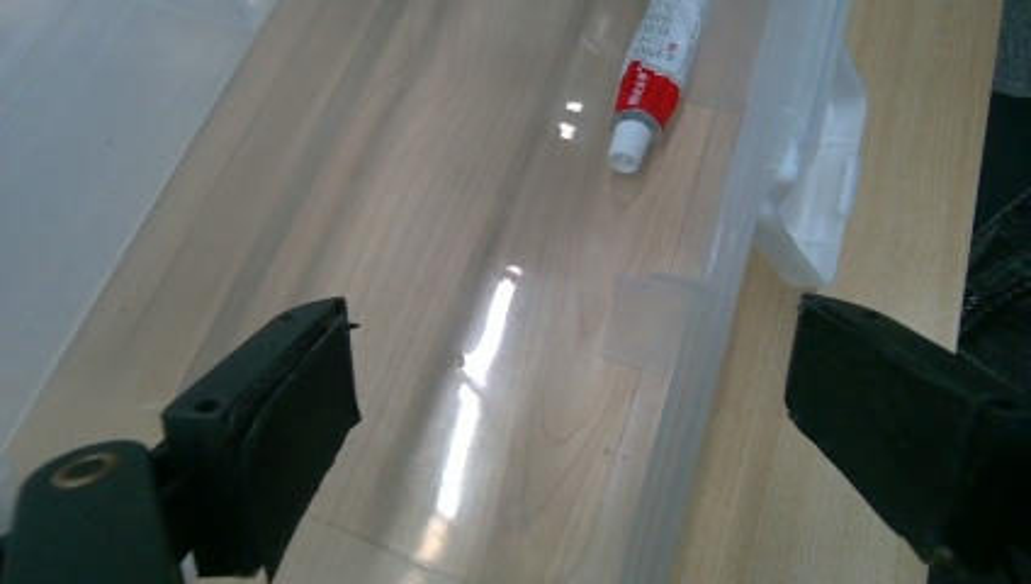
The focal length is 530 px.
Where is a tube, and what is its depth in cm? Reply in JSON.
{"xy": [660, 54], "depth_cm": 22.9}
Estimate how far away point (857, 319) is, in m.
0.082
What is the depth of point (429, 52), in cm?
26.2
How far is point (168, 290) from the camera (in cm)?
23.6
